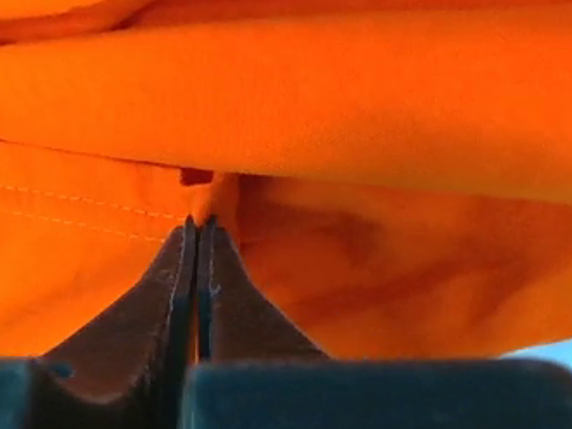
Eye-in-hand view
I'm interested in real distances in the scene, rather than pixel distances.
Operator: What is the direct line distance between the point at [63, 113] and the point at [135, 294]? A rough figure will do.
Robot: ~6 cm
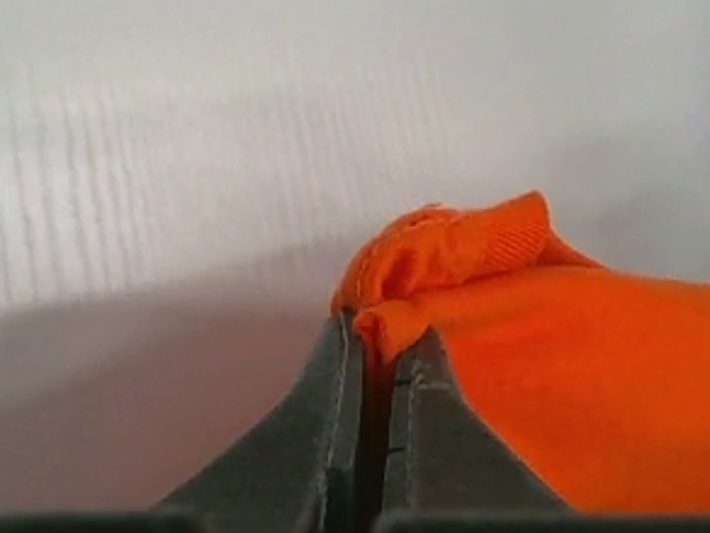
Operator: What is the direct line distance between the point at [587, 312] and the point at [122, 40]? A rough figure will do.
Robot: ~12 cm
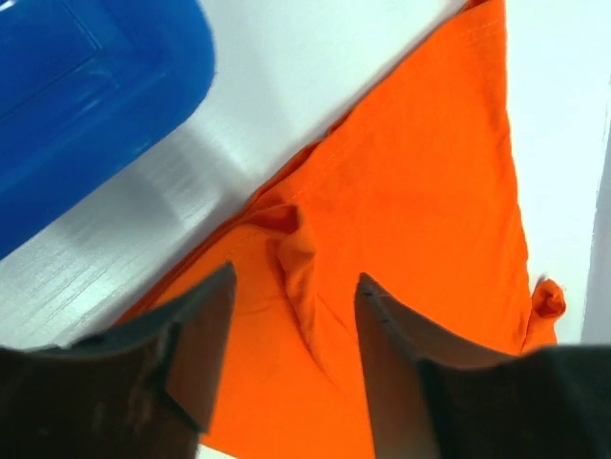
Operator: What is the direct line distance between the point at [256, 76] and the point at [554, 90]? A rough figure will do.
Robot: ~26 cm
